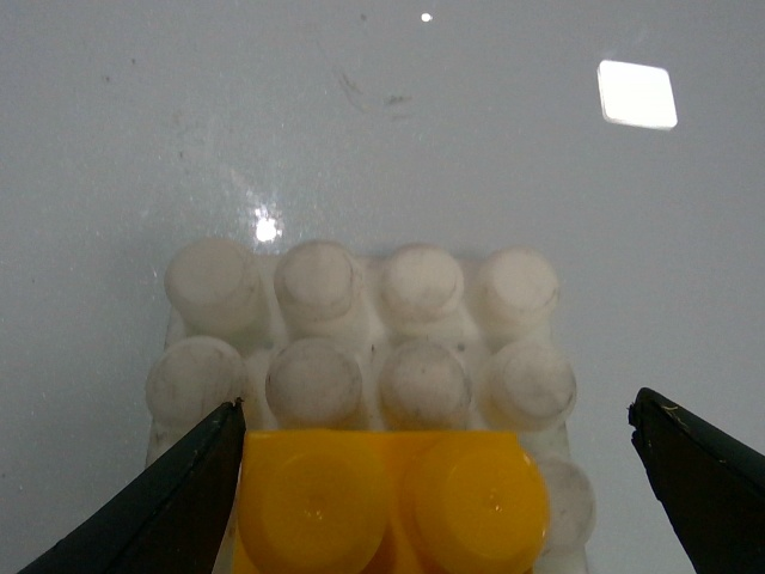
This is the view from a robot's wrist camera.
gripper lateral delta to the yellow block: left by 0.007 meters
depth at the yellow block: 0.089 meters
